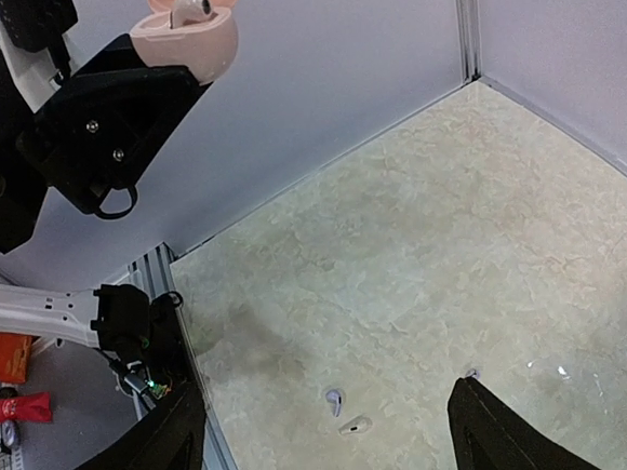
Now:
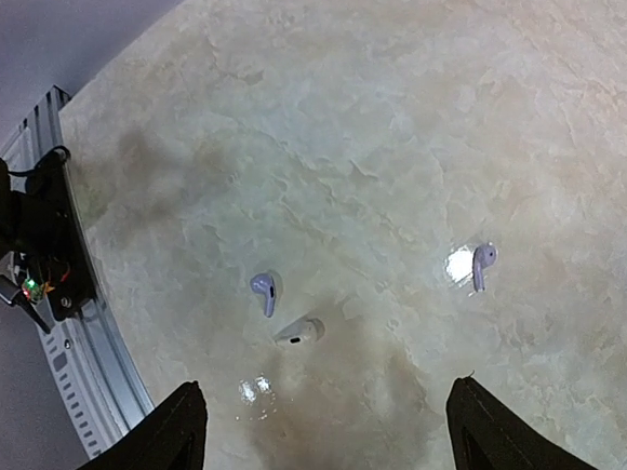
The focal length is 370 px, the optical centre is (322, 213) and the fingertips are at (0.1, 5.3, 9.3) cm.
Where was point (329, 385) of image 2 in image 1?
[373, 459]
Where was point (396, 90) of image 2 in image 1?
[419, 277]
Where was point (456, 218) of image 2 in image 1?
[455, 355]
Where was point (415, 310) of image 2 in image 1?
[429, 410]
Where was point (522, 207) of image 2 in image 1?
[497, 345]
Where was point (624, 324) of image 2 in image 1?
[573, 412]
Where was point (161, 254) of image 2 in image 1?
[260, 376]
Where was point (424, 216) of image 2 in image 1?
[435, 354]
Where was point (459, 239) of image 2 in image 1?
[457, 367]
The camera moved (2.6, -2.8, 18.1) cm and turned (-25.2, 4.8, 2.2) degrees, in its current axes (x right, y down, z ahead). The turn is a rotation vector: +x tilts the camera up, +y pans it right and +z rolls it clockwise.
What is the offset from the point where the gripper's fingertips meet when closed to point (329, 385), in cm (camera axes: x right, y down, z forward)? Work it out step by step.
Same point in image 1: (373, 459)
Lens distortion: too large to triangulate
Depth by eye ≈ 24.9 cm
Right of the camera ≈ 0.5 cm
Down from the camera ≈ 12.5 cm
From the fingertips = (right, down, depth) - fingertips = (0.5, 12.5, 24.9) - (0.1, 5.3, 9.3) = (0.4, 7.2, 15.6) cm
Would the fingertips close on that exact spot? no
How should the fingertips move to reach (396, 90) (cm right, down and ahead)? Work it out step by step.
Same point in image 1: (419, 277)
Lens distortion: too large to triangulate
Depth by eye ≈ 28.6 cm
Right of the camera ≈ 6.0 cm
Down from the camera ≈ -10.1 cm
From the fingertips = (right, down, depth) - fingertips = (6.0, -10.1, 28.6) - (0.1, 5.3, 9.3) = (5.9, -15.4, 19.3) cm
Would the fingertips close on that exact spot? no
